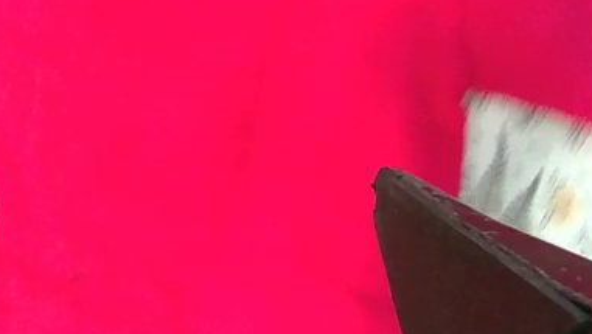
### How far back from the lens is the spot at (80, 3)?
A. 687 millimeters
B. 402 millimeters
B

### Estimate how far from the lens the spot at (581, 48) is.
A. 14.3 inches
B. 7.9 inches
A

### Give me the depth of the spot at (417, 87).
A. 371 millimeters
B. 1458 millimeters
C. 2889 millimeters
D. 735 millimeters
A

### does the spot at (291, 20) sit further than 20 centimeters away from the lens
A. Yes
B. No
A

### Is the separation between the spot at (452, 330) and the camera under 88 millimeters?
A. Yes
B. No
B

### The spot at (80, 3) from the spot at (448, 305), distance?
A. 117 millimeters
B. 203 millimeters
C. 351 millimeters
C

